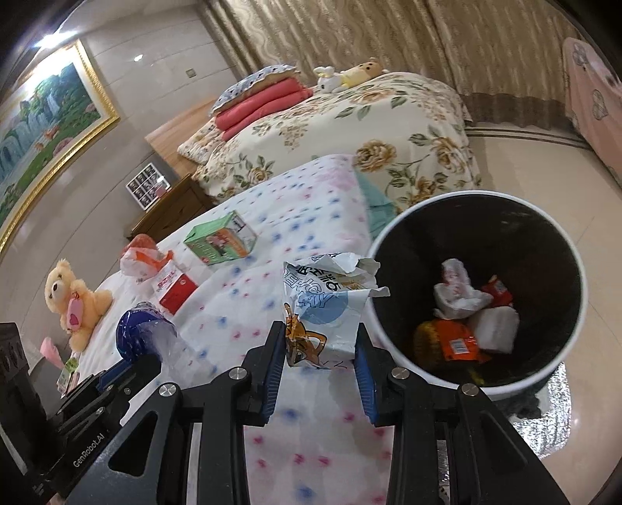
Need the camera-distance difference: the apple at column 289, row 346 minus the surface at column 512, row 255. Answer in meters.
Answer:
I don't see any apple in this image.
Determine the distance from the surface at column 176, row 245 to the surface at column 428, row 224. Answer in meters.
Answer:
The surface at column 428, row 224 lies at a distance from the surface at column 176, row 245 of about 0.440 meters.
Does the photo show an orange-and-white wrapper? Return a boolean.
Answer:
True
